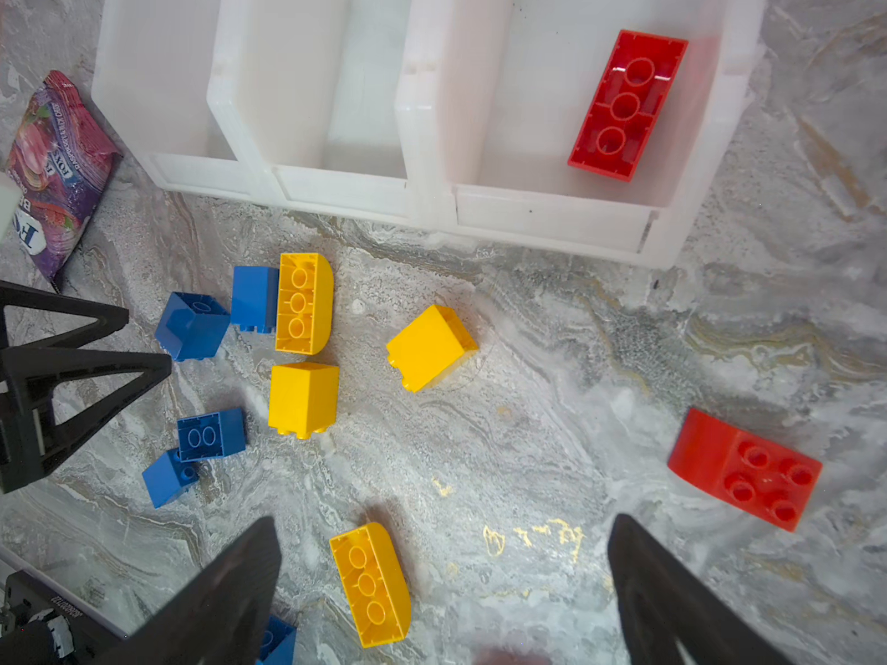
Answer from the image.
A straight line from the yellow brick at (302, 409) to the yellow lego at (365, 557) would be 10 cm long.
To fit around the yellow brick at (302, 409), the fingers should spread 4 cm.
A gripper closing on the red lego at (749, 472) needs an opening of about 3 cm.
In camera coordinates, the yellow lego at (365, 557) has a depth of 24 cm.
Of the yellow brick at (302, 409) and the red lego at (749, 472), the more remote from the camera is the yellow brick.
